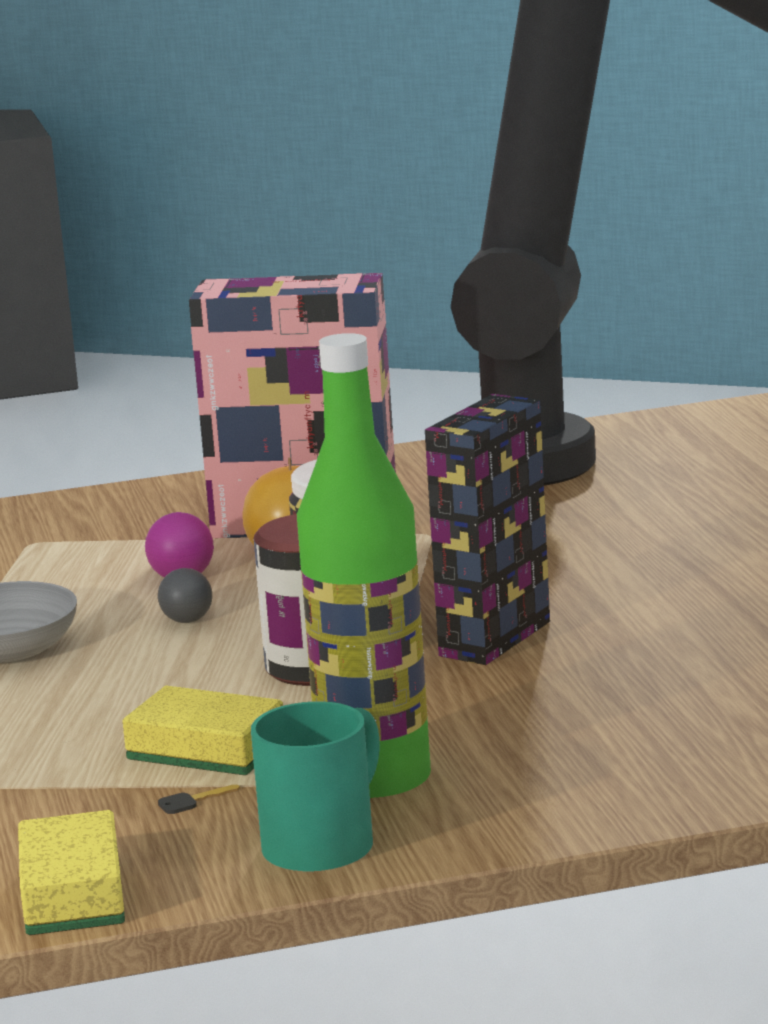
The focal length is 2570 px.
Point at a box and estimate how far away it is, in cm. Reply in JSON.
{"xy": [488, 527], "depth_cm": 186.3}
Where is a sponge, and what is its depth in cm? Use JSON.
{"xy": [70, 873], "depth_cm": 154.0}
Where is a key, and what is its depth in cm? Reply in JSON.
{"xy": [189, 800], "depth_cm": 169.7}
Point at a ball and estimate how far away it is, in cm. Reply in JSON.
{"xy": [185, 595], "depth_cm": 198.0}
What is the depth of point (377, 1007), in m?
2.798
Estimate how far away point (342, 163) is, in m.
5.056
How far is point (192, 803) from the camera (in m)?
1.692
